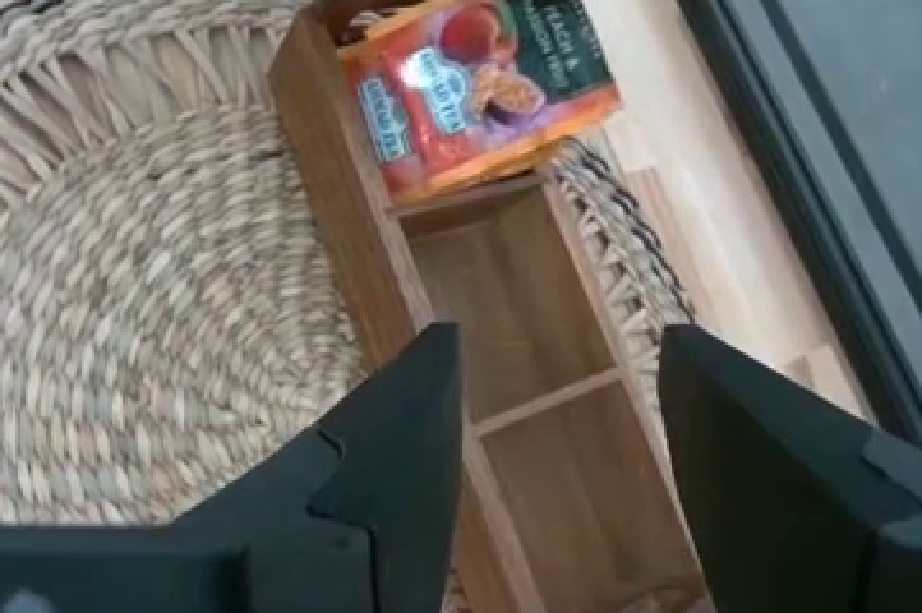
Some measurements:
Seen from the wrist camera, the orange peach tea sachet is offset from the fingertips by 1.4 centimeters left.
